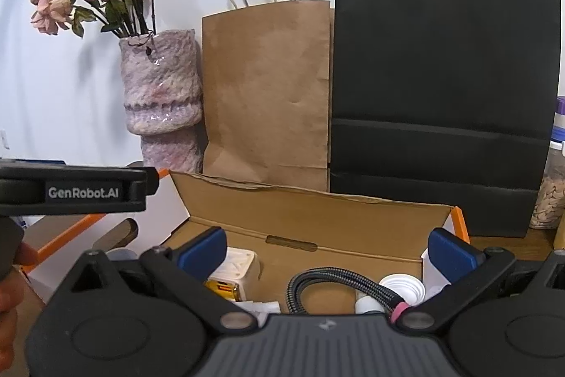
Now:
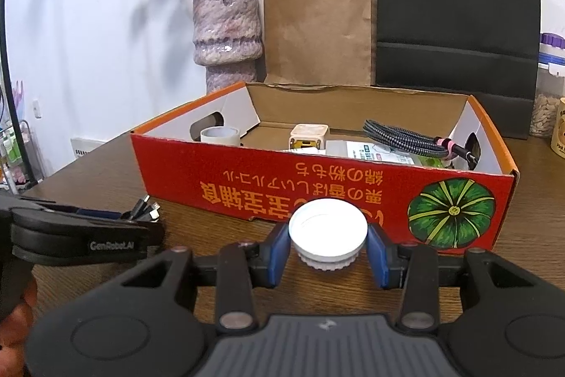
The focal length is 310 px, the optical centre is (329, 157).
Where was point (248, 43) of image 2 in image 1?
[181, 108]
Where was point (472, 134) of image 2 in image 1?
hidden
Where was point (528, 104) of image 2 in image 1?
[530, 196]
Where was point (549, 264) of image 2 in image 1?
out of view
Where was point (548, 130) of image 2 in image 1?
[552, 221]
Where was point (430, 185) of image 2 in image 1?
out of view
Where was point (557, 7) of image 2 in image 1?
out of view
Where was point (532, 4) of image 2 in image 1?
[547, 62]
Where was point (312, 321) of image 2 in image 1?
on the gripper
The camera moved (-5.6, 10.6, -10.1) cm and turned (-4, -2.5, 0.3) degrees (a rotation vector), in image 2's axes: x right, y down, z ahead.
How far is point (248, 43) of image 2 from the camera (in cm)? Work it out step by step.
Same point in image 1: (181, 108)
Lens distortion: too large to triangulate
Estimated depth: about 51.8 cm
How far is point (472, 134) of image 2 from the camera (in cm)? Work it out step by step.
Same point in image 1: hidden, so can't triangulate
Estimated depth: about 30.2 cm
